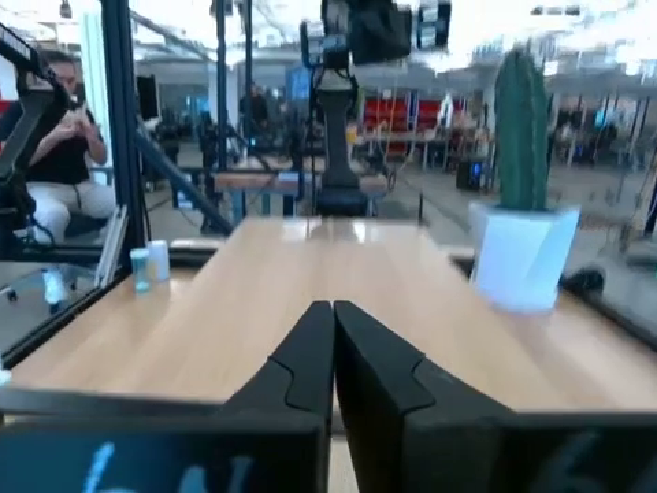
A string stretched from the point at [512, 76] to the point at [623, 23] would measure 443.8 cm.
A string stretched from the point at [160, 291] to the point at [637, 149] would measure 487.4 cm.
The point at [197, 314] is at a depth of 25.3 cm.
